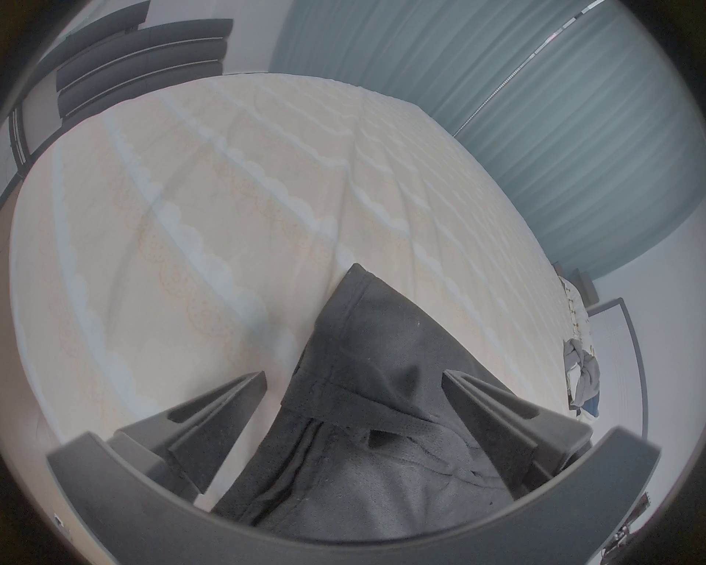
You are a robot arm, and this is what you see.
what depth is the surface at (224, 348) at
Seen from the camera, the surface at (224, 348) lies at a depth of 81 millimeters.

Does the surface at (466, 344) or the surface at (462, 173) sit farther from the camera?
Between the surface at (466, 344) and the surface at (462, 173), the object deeper in the scene is the surface at (462, 173).

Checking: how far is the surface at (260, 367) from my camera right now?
Seen from the camera, the surface at (260, 367) lies at a depth of 86 millimeters.

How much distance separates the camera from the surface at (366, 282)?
In camera coordinates, the surface at (366, 282) has a depth of 124 millimeters.

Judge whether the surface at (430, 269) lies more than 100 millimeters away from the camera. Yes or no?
yes

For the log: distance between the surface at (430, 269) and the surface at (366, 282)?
In the real scene, the surface at (430, 269) and the surface at (366, 282) are separated by 91 millimeters, point to point.

